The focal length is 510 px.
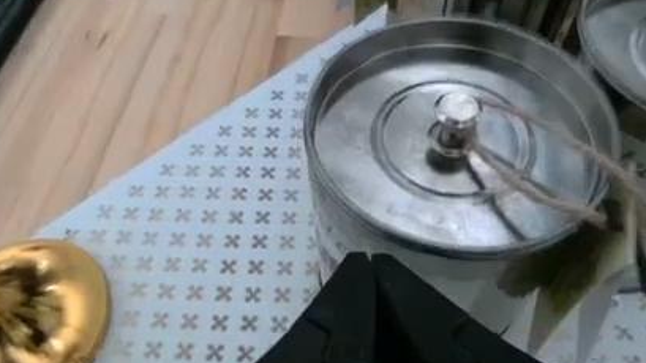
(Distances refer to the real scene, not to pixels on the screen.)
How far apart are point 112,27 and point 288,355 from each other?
509 millimetres

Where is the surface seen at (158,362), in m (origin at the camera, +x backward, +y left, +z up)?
(-0.185, 0.060, -0.066)

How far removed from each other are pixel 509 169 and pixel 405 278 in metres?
0.05

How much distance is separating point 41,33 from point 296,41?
0.25 metres

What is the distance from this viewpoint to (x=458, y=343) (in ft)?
0.22

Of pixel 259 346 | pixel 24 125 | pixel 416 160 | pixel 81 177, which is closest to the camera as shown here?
pixel 416 160

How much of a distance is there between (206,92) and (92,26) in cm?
15.6

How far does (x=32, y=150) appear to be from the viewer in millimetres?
418

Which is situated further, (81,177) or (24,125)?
(24,125)

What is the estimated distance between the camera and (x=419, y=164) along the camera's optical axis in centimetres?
13.0

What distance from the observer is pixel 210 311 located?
0.20 m

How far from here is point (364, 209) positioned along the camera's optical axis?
0.403ft

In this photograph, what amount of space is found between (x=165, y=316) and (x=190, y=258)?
25 millimetres

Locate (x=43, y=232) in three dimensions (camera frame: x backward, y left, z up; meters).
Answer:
(-0.216, 0.119, -0.022)

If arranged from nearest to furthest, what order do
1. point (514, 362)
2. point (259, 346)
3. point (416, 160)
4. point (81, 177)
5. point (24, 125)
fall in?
point (514, 362)
point (416, 160)
point (259, 346)
point (81, 177)
point (24, 125)

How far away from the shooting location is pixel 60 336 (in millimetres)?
183

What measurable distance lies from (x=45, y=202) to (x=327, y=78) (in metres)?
0.33

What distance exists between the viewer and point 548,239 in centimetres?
11.5

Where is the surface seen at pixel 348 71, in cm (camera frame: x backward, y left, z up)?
(-14.7, -0.7, 3.1)

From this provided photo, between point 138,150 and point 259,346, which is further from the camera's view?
point 138,150

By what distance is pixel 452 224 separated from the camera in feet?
0.39

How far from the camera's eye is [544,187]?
0.12 meters

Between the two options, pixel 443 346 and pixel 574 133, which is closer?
pixel 443 346
